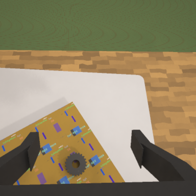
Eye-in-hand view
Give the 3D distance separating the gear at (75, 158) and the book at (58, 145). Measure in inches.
The direct distance between the gear at (75, 158) and the book at (58, 145) works out to 1.7 in.
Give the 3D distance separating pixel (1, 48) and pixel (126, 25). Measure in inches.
The direct distance between pixel (1, 48) and pixel (126, 25) works out to 48.2 in.
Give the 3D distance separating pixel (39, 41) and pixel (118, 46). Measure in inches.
The direct distance between pixel (39, 41) and pixel (118, 46) works out to 29.0 in.
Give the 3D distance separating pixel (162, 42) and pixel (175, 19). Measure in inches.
The direct distance between pixel (162, 42) and pixel (175, 19) works out to 16.2 in.
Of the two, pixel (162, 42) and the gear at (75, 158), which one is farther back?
Of pixel (162, 42) and the gear at (75, 158), the one sitting further away is pixel (162, 42).
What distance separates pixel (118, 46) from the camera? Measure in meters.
The estimated depth of pixel (118, 46) from the camera is 1.560 m.
